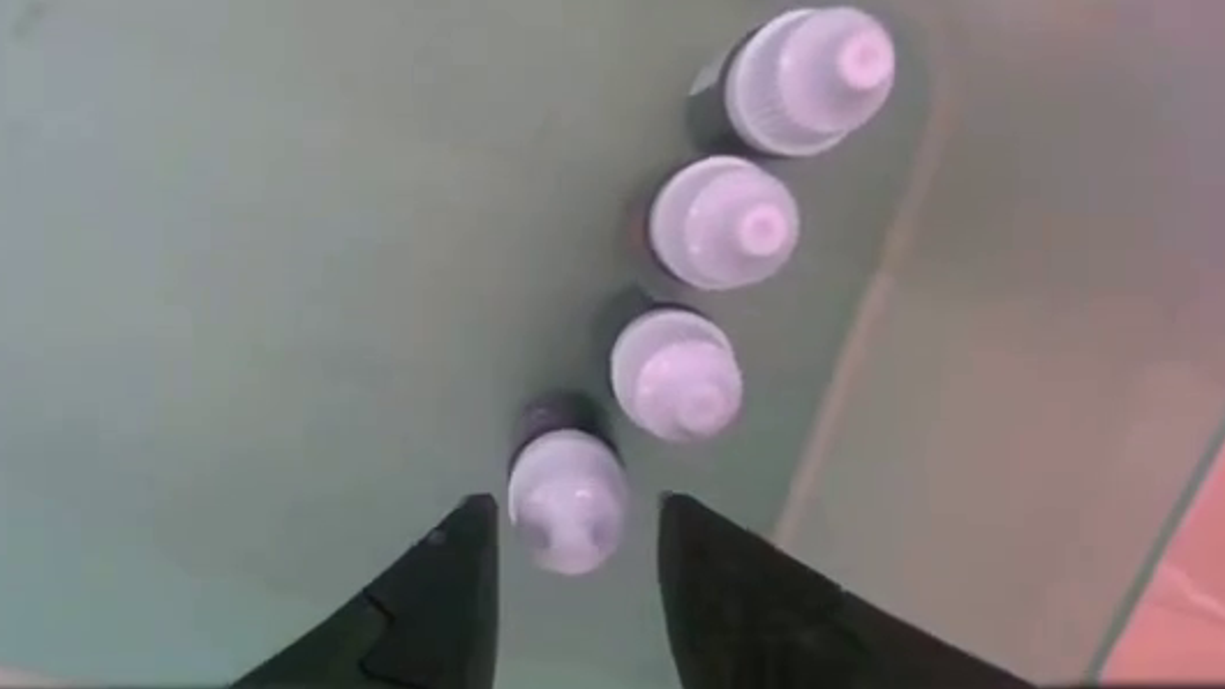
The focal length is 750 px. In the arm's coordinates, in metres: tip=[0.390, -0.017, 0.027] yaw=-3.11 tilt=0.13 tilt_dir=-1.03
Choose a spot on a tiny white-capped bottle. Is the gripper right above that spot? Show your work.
Tiny white-capped bottle: at (676, 368)
Where the gripper would land: (598, 537)
Error right in the image ≈ 0.009 m
Error up in the image ≈ 0.027 m
Image right, in the arm's axes = (cos(yaw), sin(yaw)) = (cos(-3.11), sin(-3.11)) = (-1.000, -0.032)
Image up, in the arm's axes = (-sin(yaw), cos(yaw)) = (0.032, -1.000)
Move = error right * image right + error up * image up = 0.009 * (-1.000, -0.032) + 0.027 * (0.032, -1.000) = (-0.008, -0.027) m
Target = tip + move = (0.390, -0.017) + (-0.008, -0.027) = (0.382, -0.044) m
Distance to move = sqrt((-0.008)^2 + (-0.027)^2) = 0.028 m
Lined up (within 0.02 m)? 0.028 >= 0.02, so no
